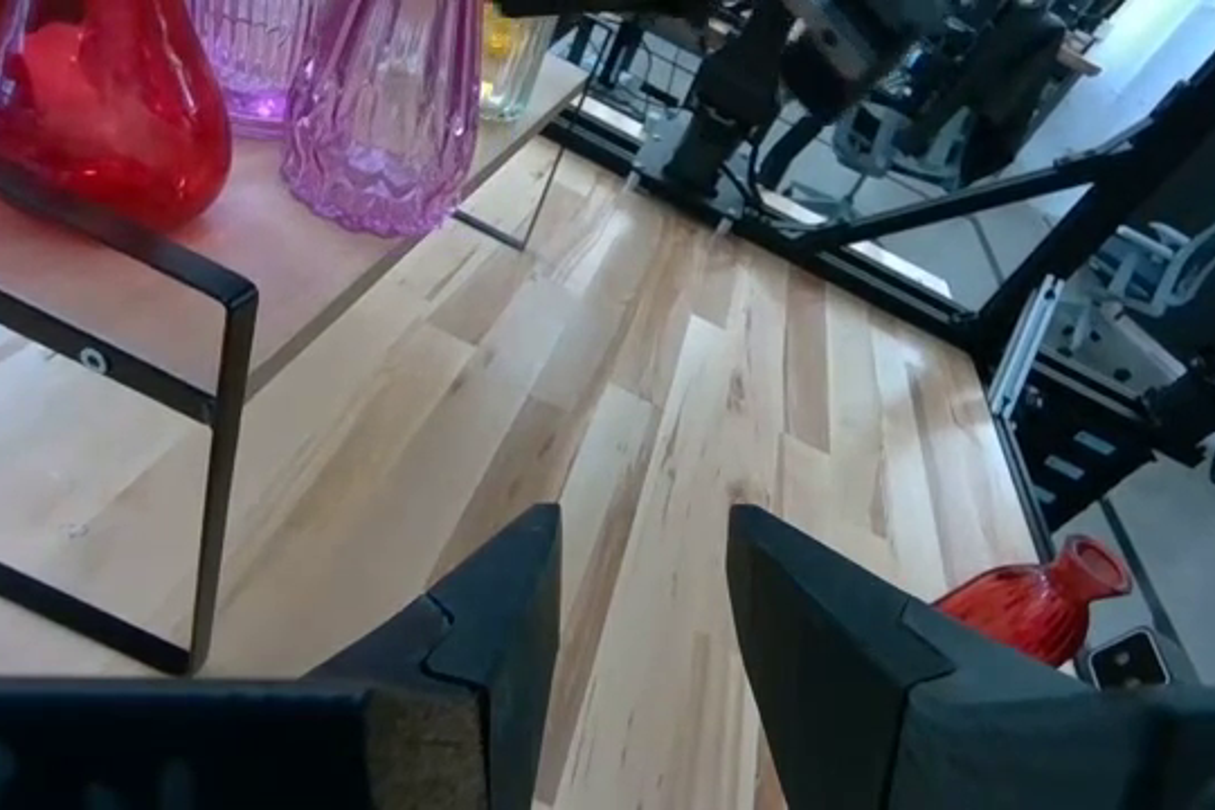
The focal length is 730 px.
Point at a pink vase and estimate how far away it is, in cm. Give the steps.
Location: (385, 86)
Opposite edges: (288, 107), (475, 121)
Span in the image = sqrt((475 - 288)^2 + (121 - 107)^2) = 188 px
Actual span ≈ 6.7 cm
Depth = focal length * actual span / span in the image = 730 * 6.7 / 188 = 26.0 cm
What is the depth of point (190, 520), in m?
0.316
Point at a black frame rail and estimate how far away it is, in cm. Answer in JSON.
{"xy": [210, 406], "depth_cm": 19.0}
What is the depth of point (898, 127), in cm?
247.5
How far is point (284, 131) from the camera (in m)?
0.277
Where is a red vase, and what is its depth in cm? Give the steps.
Location: (1020, 604)
Opposite edges: (1016, 565), (1071, 656)
Span in the image = sqrt((1071 - 1016)^2 + (656 - 565)^2) = 106 px
Actual span ≈ 5.5 cm
Depth = focal length * actual span / span in the image = 730 * 5.5 / 106 = 37.9 cm
